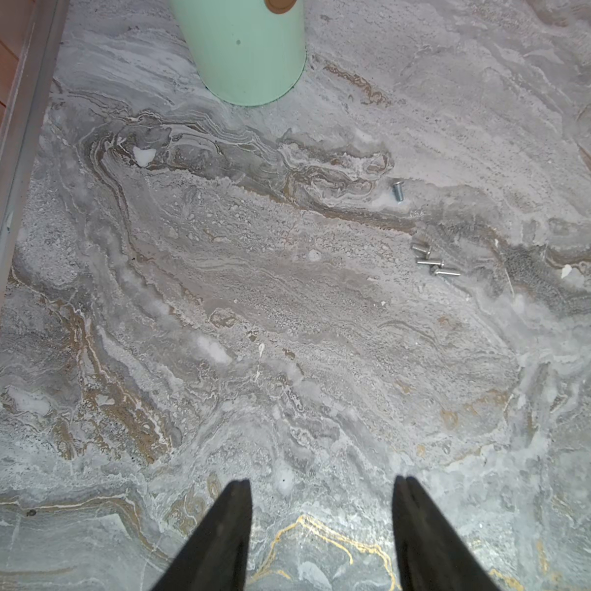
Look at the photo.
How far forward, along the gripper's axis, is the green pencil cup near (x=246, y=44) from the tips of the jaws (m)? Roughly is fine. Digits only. 0.24
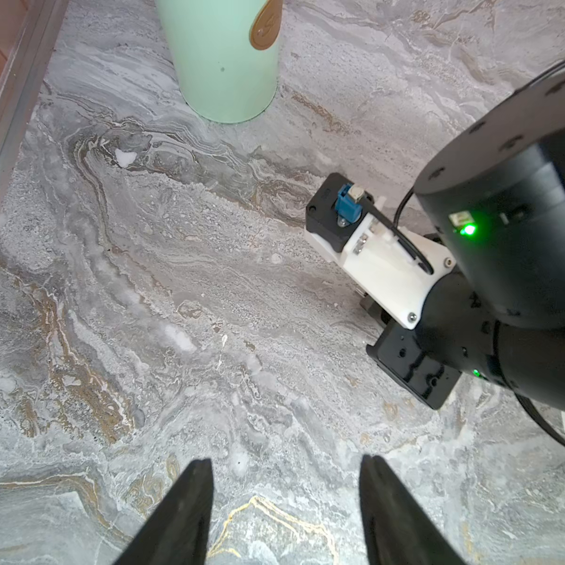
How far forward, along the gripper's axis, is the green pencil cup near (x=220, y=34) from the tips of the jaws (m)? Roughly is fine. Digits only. 0.24
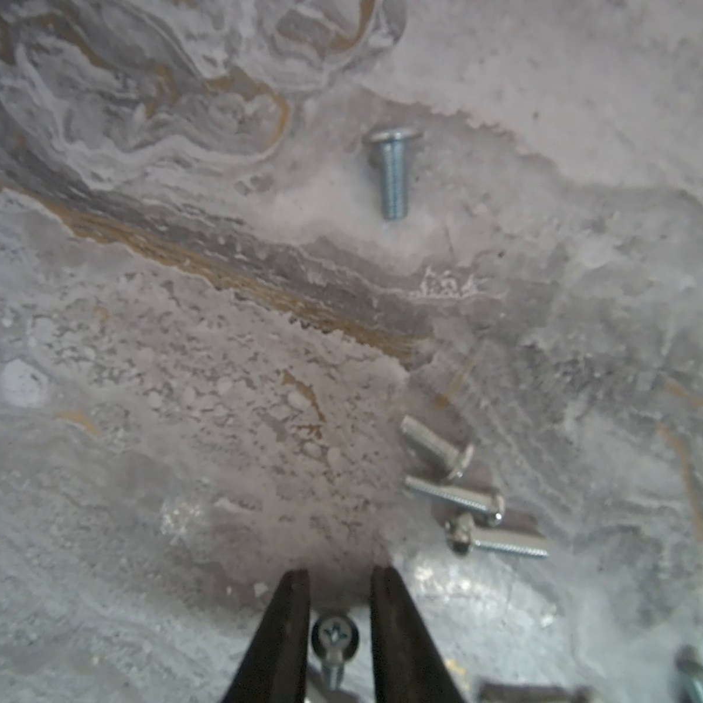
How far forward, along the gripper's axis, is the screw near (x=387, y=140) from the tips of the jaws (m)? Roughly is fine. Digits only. 0.02
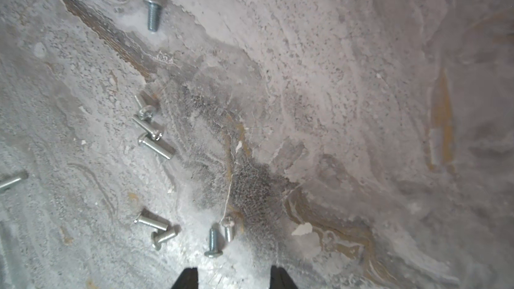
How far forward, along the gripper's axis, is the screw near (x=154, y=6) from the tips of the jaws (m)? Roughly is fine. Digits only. 0.10
